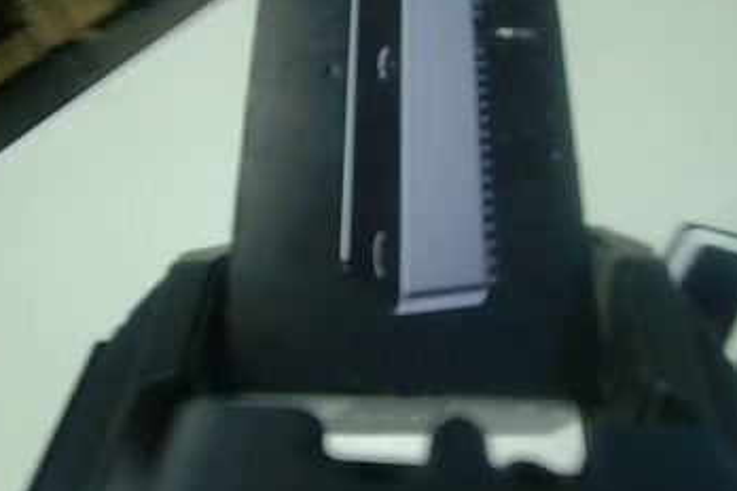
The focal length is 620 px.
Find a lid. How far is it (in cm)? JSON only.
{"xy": [414, 108], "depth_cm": 10.5}
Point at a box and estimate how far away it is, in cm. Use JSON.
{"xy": [729, 280], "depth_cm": 26.8}
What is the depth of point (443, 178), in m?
0.101
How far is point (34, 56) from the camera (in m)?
2.156
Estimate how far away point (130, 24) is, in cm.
231.5
